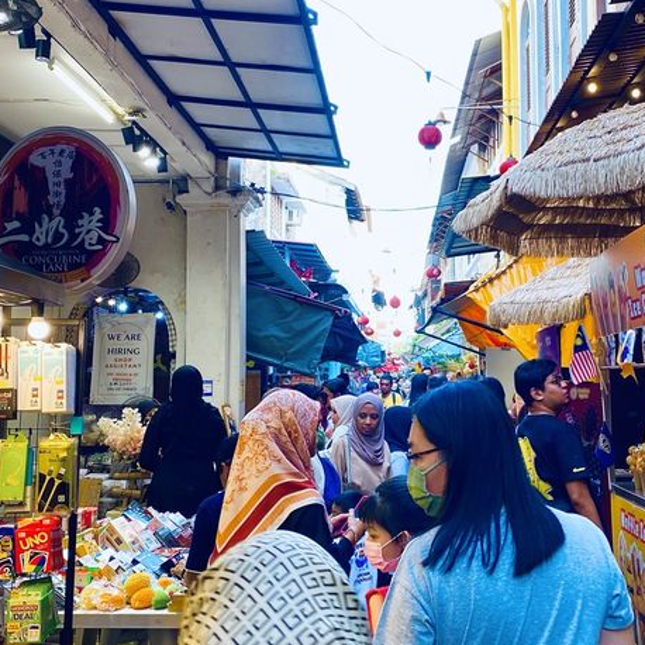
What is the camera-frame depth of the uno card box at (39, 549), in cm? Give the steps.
Opposite edges: (38, 514), (38, 576)
True span across the view ≈ 29.2 cm
Apparent span = 576 − 514 = 62 px
Focal length ≈ 900 px
Distance = focal length × true span ÷ apparent span = 900 × 29.2 ÷ 62 = 423.9 cm
